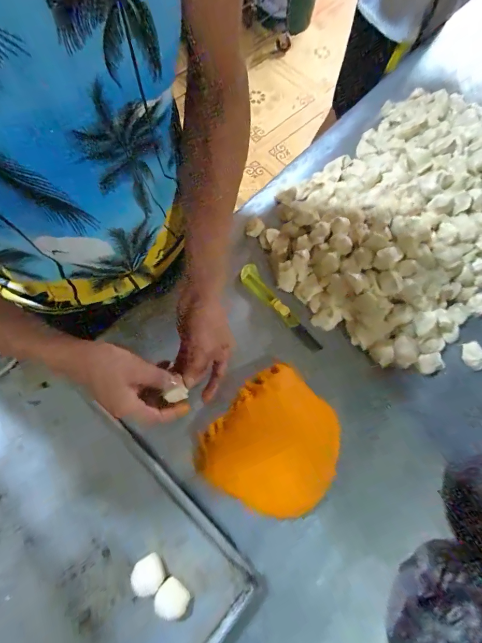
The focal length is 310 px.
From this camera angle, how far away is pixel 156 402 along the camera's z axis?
392 millimetres

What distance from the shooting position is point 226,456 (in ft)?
1.495

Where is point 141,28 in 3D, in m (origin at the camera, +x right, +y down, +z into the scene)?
(-0.073, -0.214, 0.214)

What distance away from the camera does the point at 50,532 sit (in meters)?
0.407

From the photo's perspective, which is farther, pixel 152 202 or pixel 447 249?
pixel 447 249

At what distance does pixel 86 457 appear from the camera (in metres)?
0.434

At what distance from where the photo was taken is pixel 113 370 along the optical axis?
1.255 feet

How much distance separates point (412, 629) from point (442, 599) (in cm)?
5.0

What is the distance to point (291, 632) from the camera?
410mm

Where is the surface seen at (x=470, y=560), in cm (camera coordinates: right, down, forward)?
(29.1, 30.2, 41.4)

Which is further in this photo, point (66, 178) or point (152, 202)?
point (152, 202)

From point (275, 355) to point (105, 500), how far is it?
1.001 feet

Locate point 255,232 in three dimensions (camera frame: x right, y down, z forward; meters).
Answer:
(0.027, -0.162, 0.553)

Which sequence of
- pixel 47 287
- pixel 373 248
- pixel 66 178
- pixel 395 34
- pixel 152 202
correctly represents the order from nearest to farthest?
pixel 66 178, pixel 152 202, pixel 47 287, pixel 373 248, pixel 395 34

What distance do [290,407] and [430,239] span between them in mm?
347

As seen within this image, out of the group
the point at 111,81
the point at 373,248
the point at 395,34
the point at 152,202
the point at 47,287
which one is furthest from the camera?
the point at 395,34

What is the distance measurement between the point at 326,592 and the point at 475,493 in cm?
24.1

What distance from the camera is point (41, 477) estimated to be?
1.403 ft

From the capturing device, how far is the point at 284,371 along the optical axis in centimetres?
48.3

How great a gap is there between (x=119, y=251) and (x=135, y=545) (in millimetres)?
368

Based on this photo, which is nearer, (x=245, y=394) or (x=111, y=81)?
(x=111, y=81)

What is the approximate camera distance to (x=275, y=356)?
1.620 feet

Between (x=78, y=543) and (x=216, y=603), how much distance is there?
0.604 ft
